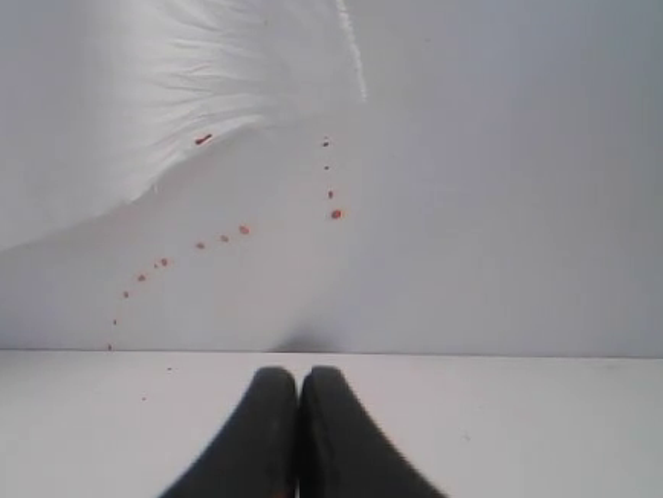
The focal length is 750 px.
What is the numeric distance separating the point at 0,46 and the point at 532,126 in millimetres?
409

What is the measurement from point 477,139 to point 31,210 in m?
0.358

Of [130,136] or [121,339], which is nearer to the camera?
[130,136]

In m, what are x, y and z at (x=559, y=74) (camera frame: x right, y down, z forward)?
(0.172, -0.132, 0.584)

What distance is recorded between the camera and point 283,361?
694 mm

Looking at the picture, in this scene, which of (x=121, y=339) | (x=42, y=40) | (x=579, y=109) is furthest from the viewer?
(x=121, y=339)

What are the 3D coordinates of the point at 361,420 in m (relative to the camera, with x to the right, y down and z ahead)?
(0.004, 0.022, 0.098)

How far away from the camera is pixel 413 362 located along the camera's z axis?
682mm

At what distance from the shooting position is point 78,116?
0.556m

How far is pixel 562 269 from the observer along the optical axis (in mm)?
648

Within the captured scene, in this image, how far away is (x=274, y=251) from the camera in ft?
2.188

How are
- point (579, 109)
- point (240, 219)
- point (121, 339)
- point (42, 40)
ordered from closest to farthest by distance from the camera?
1. point (42, 40)
2. point (579, 109)
3. point (240, 219)
4. point (121, 339)

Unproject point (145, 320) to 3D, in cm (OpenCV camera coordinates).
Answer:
(-17.6, 6.8, 70.6)

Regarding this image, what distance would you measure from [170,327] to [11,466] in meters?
0.198

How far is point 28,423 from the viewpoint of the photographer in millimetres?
606

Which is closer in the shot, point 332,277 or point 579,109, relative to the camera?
point 579,109

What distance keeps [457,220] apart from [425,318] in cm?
9.7

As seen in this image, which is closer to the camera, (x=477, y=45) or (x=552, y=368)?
(x=477, y=45)

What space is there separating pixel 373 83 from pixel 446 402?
0.862 feet

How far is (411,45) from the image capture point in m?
0.584

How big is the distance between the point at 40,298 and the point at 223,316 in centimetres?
17.9

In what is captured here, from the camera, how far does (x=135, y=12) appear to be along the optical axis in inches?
21.25

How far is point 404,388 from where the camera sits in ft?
2.098
